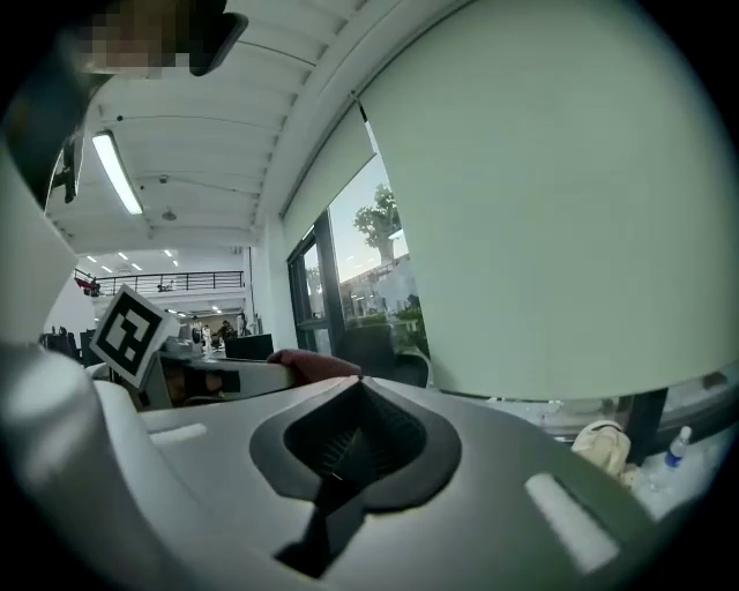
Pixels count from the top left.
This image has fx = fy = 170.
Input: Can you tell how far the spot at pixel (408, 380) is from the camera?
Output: Approx. 0.592 m.
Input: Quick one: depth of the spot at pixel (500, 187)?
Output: Approx. 0.408 m.
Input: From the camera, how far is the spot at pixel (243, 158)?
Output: Approx. 1.435 m.
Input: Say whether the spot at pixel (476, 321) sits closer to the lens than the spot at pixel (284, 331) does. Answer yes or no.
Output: Yes.
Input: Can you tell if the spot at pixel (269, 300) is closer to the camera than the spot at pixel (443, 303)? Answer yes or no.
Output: No.
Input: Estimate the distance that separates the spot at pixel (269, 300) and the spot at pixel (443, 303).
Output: Approx. 2.017 m.
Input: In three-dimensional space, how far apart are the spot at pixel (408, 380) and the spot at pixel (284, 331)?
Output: Approx. 1.793 m.
